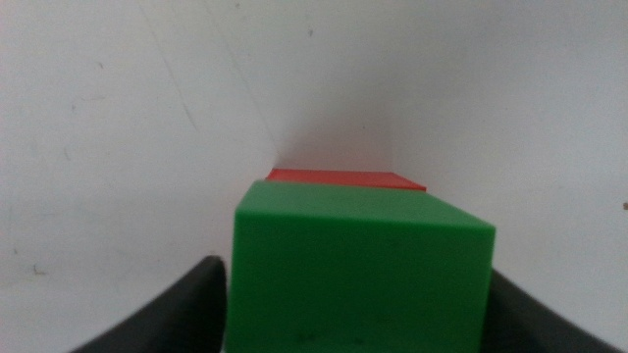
How far apart are the jaw tips and the green cube? Use m.

0.033

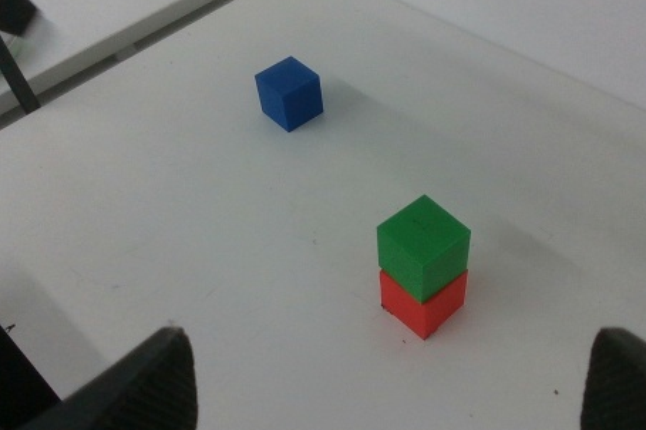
How far apart are the jaw tips and the green cube? Use m.

0.354

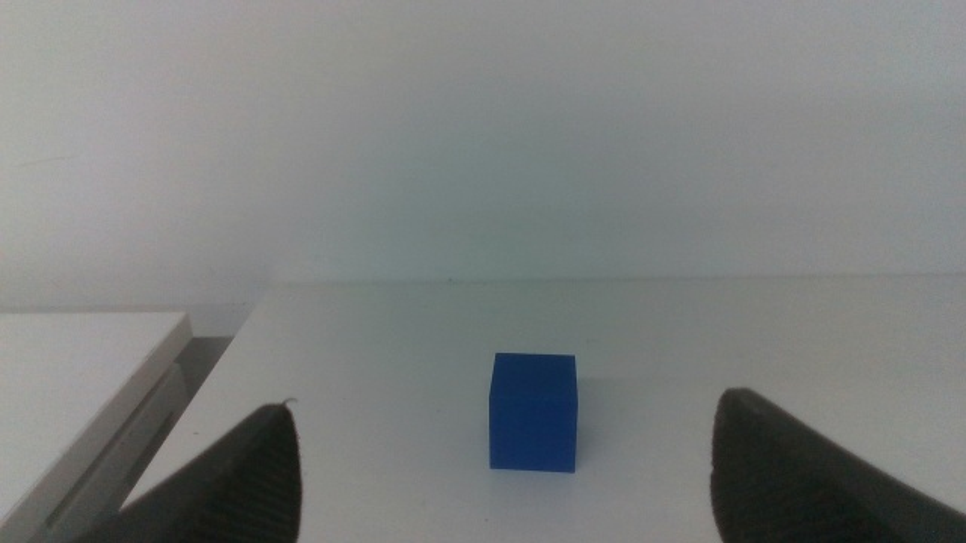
How far apart are the jaw tips and the blue cube? Use m.

0.285

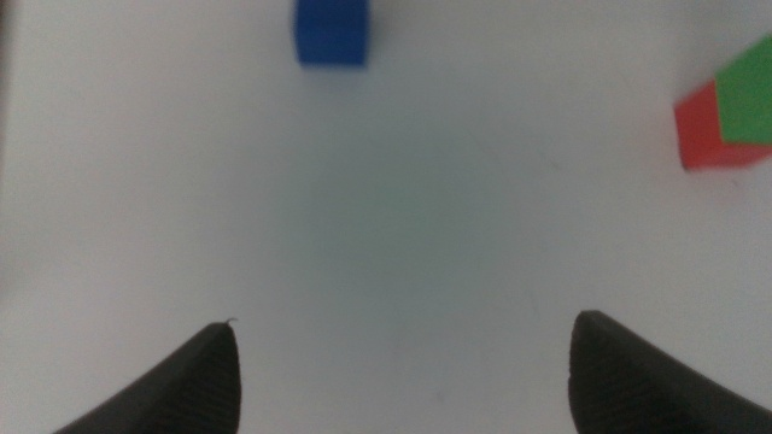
How far apart are the jaw tips and the blue cube @ (331, 19)? Use m.

0.281

